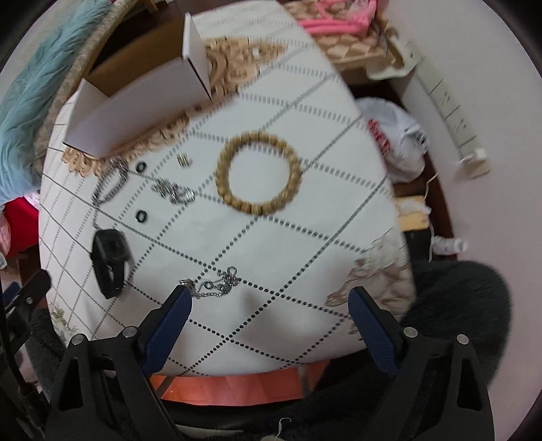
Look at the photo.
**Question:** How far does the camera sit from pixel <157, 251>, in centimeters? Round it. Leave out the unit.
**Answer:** 19

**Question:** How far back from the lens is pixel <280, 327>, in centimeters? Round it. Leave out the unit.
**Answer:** 17

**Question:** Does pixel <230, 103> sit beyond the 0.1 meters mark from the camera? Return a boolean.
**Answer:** True

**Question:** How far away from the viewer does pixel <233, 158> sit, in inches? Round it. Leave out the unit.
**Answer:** 7

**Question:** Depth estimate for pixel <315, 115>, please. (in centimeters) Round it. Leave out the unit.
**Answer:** 18

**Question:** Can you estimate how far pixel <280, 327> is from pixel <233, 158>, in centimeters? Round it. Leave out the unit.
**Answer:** 16

